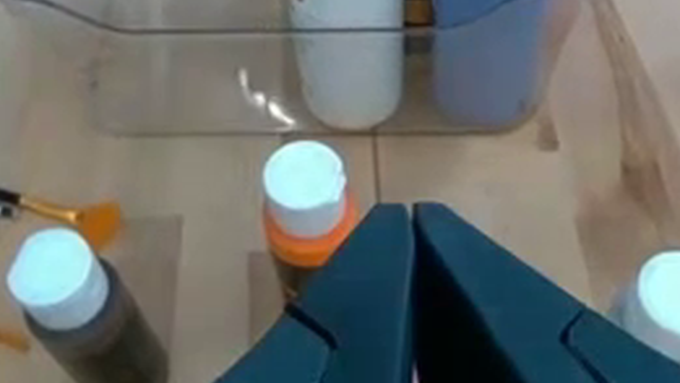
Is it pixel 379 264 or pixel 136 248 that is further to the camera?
pixel 136 248

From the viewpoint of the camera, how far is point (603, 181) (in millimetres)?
386

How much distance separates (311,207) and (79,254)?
0.246ft

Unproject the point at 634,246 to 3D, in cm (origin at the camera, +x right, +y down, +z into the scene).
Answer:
(12.8, 2.3, 36.8)

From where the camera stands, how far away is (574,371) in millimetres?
66

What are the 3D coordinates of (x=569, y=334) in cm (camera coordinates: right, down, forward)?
(1.9, 1.2, 7.1)

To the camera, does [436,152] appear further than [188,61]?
Yes

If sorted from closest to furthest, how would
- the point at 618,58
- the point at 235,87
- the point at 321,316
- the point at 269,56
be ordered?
the point at 321,316
the point at 269,56
the point at 235,87
the point at 618,58

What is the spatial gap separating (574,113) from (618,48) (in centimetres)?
4.9

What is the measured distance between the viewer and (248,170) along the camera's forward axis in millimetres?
401

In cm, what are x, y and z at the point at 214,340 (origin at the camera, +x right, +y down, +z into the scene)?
(-5.2, 6.1, 35.9)

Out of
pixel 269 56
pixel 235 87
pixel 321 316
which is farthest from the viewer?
pixel 235 87

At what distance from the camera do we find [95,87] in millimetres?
389

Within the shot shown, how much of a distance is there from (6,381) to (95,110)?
130 millimetres

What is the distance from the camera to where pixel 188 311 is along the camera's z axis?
0.366 metres

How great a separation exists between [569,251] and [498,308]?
30.5 cm

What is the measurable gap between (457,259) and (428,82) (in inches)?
11.45

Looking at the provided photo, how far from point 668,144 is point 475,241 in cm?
33.2

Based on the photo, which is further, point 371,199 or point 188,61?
point 371,199

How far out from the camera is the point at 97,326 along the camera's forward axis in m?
0.279

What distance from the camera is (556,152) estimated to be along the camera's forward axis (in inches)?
15.56

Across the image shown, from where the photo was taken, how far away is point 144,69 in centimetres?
36.8

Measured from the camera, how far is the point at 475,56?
13.46 inches
